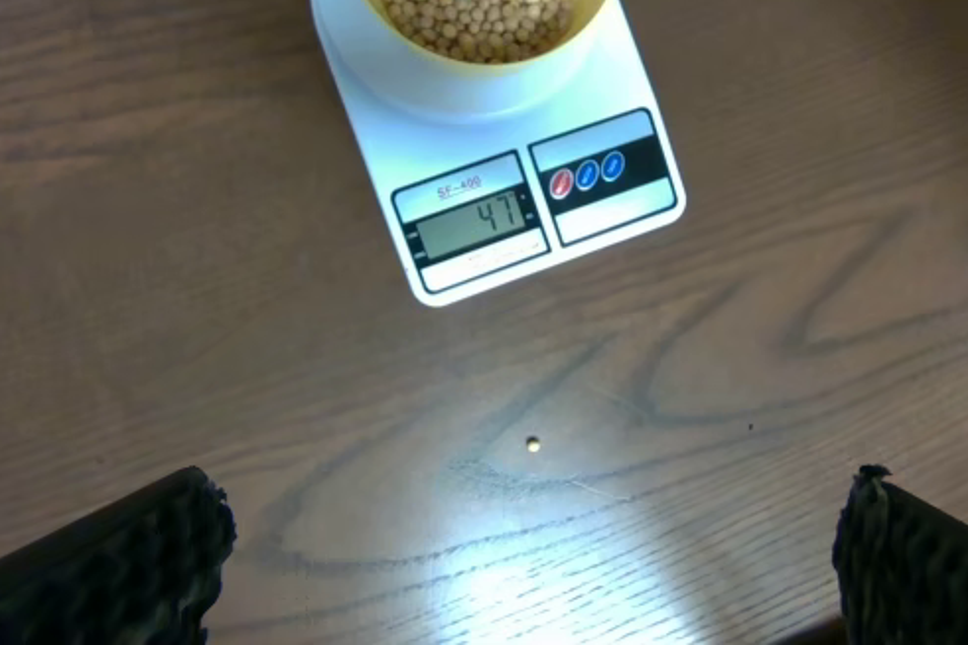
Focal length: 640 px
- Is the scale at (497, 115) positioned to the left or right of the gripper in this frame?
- Left
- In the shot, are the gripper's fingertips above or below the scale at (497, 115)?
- Below
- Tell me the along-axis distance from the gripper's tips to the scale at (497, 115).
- 9.8 inches
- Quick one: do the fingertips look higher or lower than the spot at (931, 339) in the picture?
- Lower
